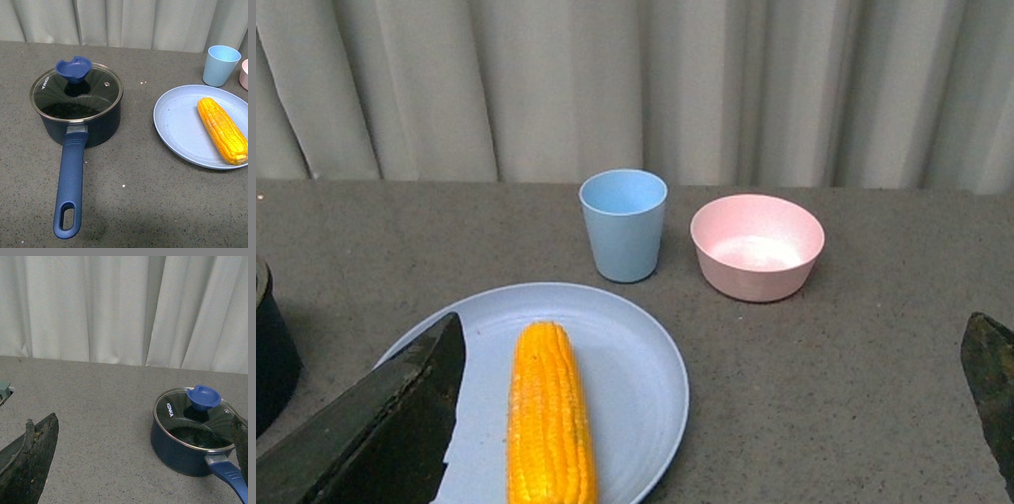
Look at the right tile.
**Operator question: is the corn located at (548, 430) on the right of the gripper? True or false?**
False.

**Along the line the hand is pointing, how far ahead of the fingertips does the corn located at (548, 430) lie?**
Around 16 centimeters.

